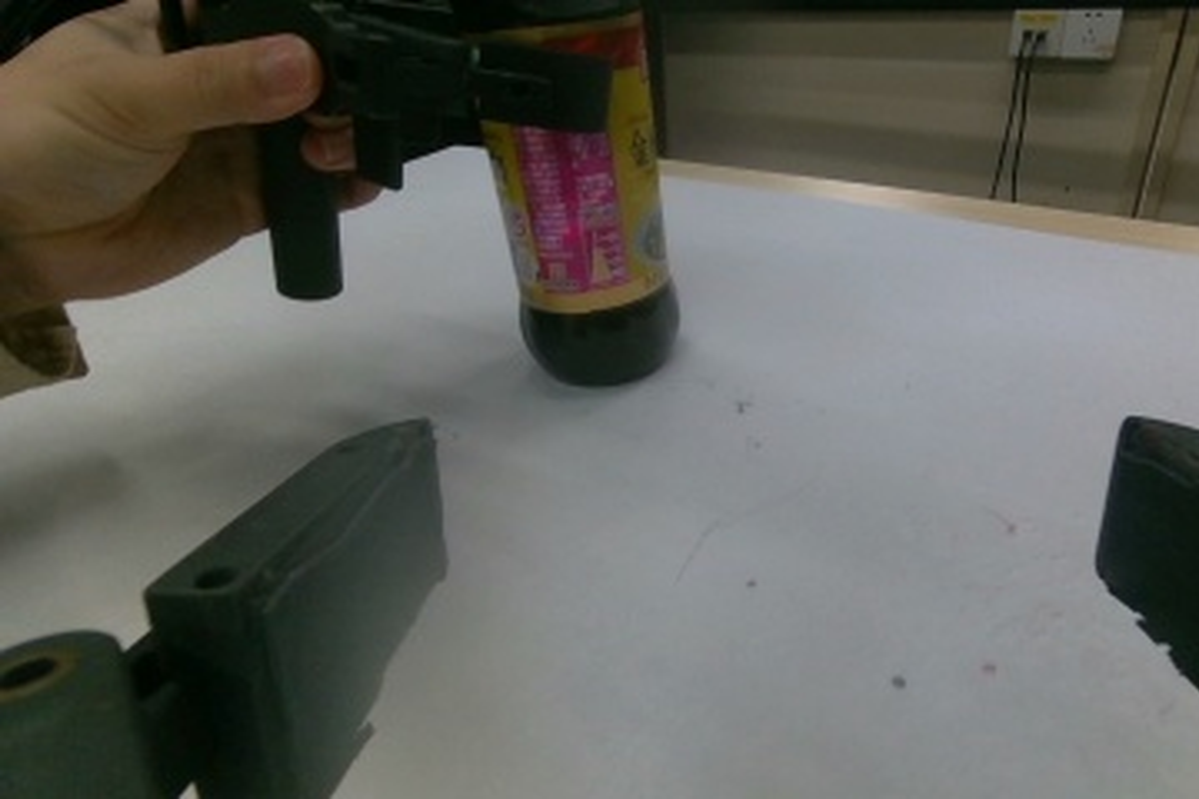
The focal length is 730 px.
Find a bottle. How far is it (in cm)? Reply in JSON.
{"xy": [574, 178], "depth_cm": 24.3}
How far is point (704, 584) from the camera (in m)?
0.201
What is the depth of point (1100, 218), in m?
0.462
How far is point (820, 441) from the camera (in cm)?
25.3
